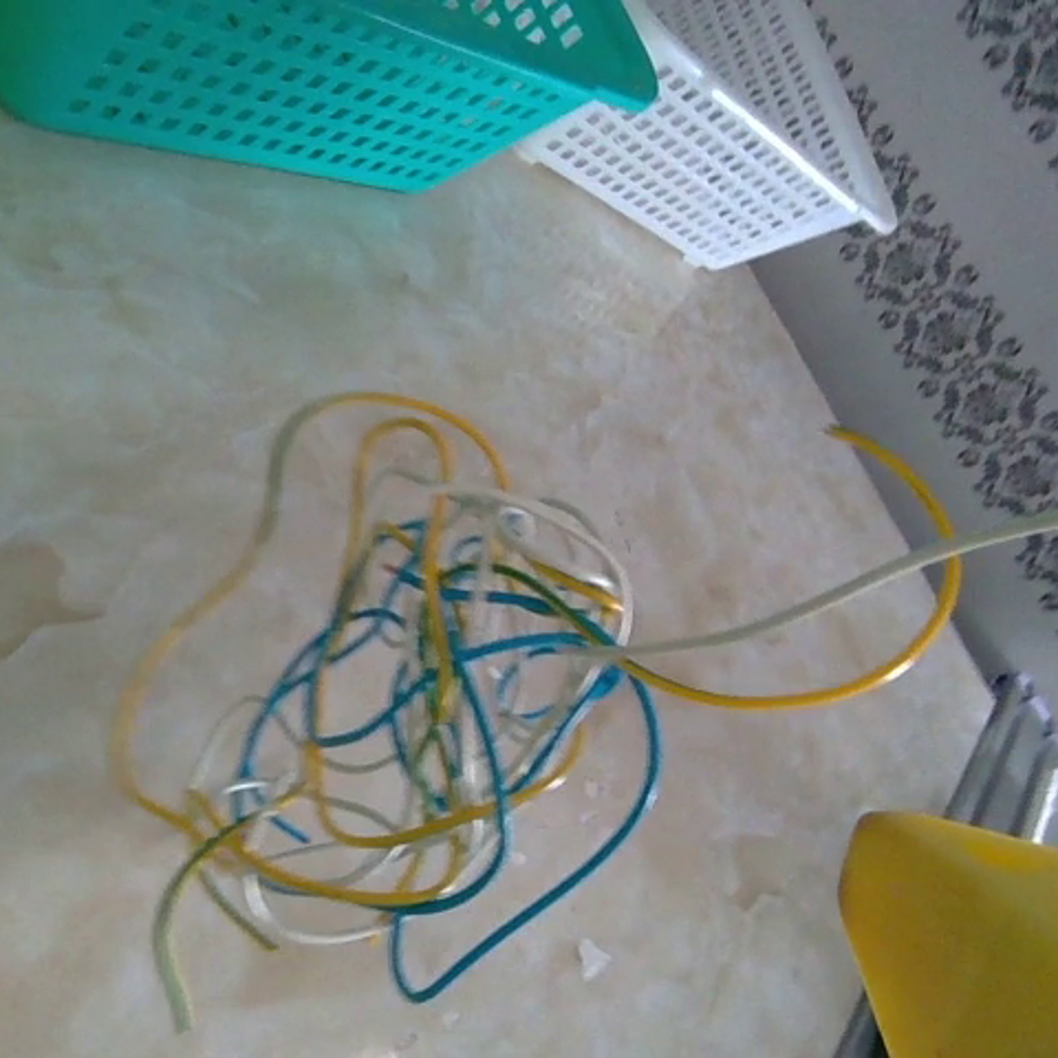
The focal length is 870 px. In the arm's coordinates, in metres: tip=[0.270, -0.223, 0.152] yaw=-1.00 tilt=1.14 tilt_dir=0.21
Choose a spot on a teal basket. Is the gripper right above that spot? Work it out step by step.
Teal basket: pixel (380, 93)
Spot straight below the gripper: (21, 961)
Gap right in the picture ≈ 0.035 m
Gap up in the picture ≈ 0.263 m
Picture right, in the arm's axes = (cos(yaw), sin(yaw)) = (cos(-1.00), sin(-1.00)) = (0.540, -0.841)
Picture up, in the arm's axes = (-sin(yaw), cos(yaw)) = (0.841, 0.540)
Move = gap right · picture right + gap up · picture up = 0.035 · (0.540, -0.841) + 0.263 · (0.841, 0.540) = (0.240, 0.113) m
New position = tip + move = (0.270, -0.223) + (0.240, 0.113) = (0.510, -0.110) m
Distance to move = √(0.240² + 0.113²) = 0.265 m
Lined up (within 0.02 m)? 0.265 ≥ 0.02, so no
